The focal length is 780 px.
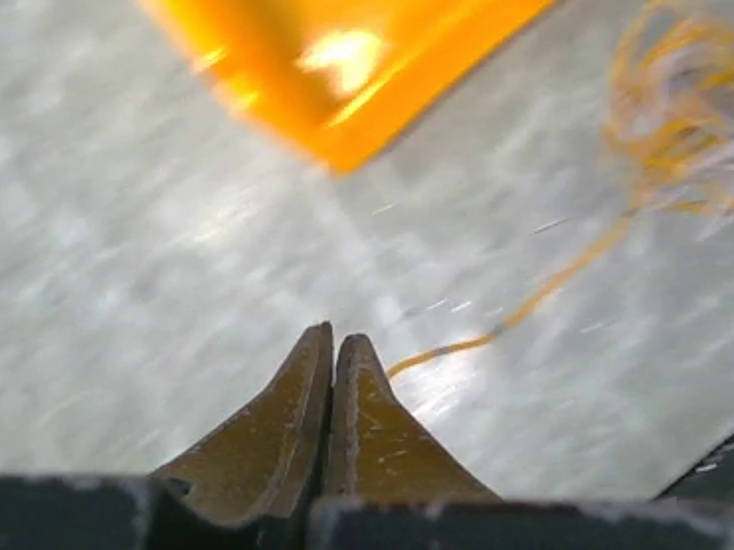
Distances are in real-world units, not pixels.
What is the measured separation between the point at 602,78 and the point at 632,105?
17 millimetres

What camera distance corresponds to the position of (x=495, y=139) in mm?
337

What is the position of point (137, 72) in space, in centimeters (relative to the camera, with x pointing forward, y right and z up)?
(35.1, -10.5, 9.3)

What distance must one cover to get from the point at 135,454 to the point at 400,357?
14.8 cm

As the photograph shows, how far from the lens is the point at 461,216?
0.347 meters

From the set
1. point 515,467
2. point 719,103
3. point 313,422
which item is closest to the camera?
point 313,422

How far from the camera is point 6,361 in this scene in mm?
396

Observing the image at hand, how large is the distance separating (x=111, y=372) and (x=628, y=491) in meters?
0.258

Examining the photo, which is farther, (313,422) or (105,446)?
(105,446)

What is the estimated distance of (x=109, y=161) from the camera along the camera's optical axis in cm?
36.3

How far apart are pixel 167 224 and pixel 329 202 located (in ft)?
0.259

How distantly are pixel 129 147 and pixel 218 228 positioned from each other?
0.056 meters

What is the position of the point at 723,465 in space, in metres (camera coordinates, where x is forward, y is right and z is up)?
(0.357, 0.165, -0.088)

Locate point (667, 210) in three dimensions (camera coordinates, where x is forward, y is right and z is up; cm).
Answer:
(33.4, 13.1, 2.8)

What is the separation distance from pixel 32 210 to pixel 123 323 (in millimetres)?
70

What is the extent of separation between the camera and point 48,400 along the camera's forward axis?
0.398m

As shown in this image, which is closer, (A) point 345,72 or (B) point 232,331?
(A) point 345,72

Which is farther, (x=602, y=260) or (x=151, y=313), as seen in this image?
(x=151, y=313)

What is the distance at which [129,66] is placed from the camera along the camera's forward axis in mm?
351

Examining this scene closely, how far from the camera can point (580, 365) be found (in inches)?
14.03

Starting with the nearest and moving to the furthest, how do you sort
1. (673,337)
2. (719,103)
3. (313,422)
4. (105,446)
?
(313,422), (719,103), (673,337), (105,446)

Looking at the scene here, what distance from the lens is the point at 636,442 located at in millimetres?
362

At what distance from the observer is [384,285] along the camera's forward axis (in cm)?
36.0
